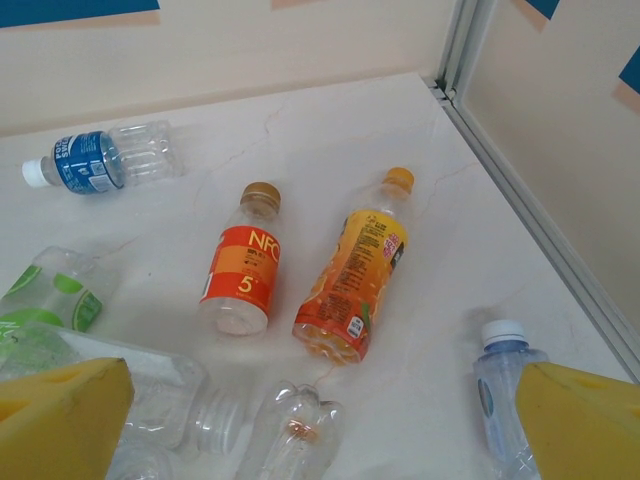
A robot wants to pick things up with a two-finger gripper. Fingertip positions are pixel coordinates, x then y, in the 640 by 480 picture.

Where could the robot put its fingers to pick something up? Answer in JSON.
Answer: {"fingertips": [[329, 235], [411, 264]]}

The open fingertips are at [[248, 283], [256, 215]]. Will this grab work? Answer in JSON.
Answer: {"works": false, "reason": "too_narrow"}

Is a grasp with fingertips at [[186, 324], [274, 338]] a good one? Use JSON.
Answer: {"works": false, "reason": "slips"}

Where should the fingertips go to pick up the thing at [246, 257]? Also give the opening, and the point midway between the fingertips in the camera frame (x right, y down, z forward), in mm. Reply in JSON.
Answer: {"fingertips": [[214, 245], [291, 253]], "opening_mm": 75, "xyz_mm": [-62, 9, 371]}

